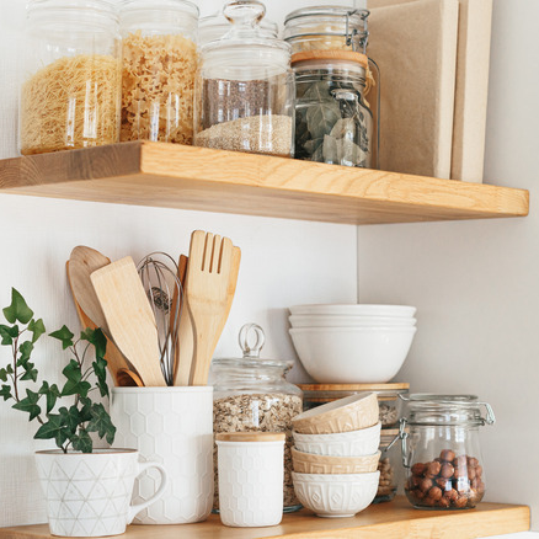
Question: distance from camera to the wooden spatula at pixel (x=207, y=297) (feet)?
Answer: about 6.2 feet

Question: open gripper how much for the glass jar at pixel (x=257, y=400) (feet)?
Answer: about 0.3 feet

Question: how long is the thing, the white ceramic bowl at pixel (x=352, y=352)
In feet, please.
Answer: about 0.5 feet

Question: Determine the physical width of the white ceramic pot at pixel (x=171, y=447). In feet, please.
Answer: about 0.4 feet

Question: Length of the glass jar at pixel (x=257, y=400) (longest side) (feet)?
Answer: about 0.7 feet

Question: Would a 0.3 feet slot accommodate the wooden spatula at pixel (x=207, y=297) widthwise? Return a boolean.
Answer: true

